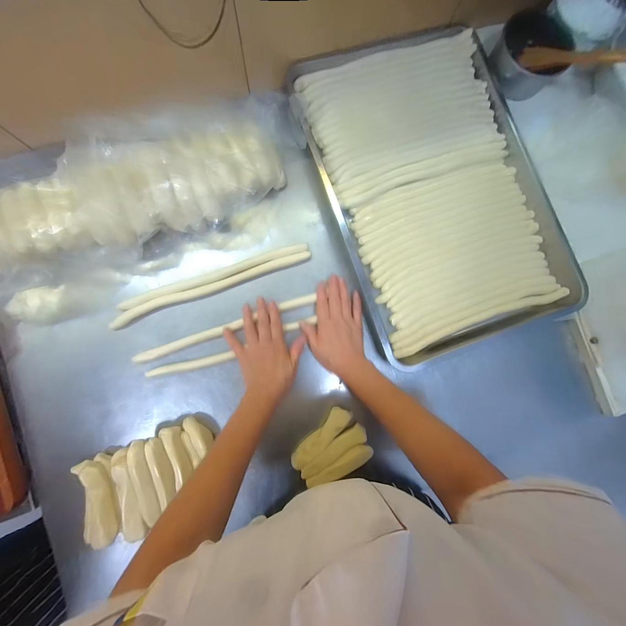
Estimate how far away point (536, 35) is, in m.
0.507
